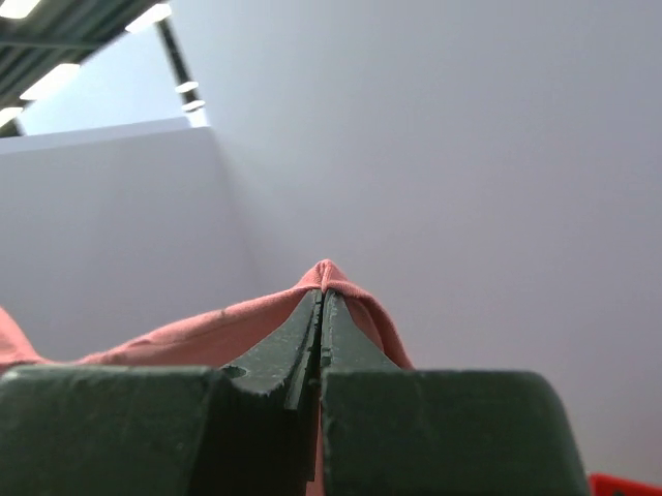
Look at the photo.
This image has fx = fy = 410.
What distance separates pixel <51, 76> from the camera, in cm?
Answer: 378.8
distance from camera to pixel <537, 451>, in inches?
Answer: 1.2
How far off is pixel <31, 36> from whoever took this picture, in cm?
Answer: 340.2
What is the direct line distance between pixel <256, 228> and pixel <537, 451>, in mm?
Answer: 1119
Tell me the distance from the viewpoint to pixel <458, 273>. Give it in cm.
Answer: 81.0
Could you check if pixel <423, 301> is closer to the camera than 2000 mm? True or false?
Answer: True
